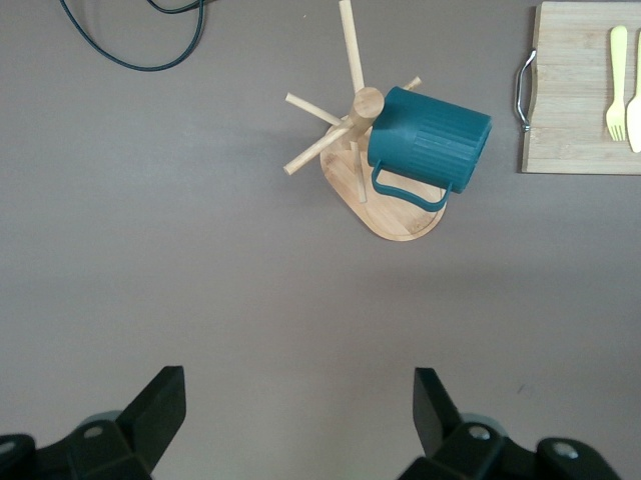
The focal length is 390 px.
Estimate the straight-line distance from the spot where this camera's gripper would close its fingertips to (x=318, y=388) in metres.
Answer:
0.521

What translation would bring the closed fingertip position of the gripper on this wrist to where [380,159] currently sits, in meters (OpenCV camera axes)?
(0.064, -0.143, 0.207)

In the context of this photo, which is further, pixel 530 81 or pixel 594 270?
pixel 594 270

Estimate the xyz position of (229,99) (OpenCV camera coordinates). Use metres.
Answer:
(-0.142, -0.219, 0.585)

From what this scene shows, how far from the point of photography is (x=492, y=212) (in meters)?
0.607

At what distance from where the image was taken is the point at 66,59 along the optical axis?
1.895 ft

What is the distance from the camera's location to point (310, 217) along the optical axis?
2.003 ft

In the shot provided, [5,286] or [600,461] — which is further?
[5,286]

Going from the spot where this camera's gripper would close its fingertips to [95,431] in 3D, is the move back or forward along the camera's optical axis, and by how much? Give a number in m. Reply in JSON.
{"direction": "back", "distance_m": 0.060}

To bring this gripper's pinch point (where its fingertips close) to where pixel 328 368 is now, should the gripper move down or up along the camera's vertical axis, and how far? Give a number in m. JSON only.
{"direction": "down", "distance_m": 0.145}

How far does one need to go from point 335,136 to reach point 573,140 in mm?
429

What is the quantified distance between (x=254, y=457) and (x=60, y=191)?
547mm

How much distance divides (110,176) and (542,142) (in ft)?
2.169

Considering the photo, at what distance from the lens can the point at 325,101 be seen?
585 millimetres

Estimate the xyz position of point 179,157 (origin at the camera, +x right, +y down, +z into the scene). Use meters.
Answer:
(-0.223, -0.134, 0.598)

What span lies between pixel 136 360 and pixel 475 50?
2.389ft

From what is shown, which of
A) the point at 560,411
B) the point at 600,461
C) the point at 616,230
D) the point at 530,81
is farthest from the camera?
the point at 560,411

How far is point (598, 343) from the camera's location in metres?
0.637

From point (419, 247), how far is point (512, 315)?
193mm

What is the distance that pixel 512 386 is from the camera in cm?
65.0

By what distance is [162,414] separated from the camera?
13.0cm

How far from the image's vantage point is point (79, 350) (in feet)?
2.117

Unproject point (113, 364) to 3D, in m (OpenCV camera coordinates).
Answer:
(-0.354, 0.203, 0.649)

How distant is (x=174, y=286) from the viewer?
628 mm

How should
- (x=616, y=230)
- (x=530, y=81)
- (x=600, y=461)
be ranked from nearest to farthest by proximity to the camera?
(x=600, y=461)
(x=530, y=81)
(x=616, y=230)

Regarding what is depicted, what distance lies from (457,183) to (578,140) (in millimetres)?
344

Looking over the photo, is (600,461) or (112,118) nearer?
(600,461)
